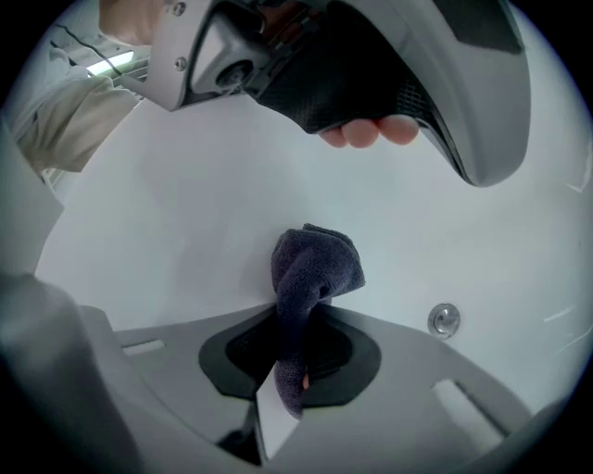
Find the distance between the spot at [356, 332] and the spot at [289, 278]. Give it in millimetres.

51 millimeters

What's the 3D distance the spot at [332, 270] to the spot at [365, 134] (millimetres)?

81 millimeters

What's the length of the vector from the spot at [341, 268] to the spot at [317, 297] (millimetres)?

26 millimeters

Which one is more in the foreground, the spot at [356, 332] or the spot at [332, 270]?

the spot at [356, 332]

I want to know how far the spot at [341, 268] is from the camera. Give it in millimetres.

95 millimeters

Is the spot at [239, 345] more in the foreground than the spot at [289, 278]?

yes

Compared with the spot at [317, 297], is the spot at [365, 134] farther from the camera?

no

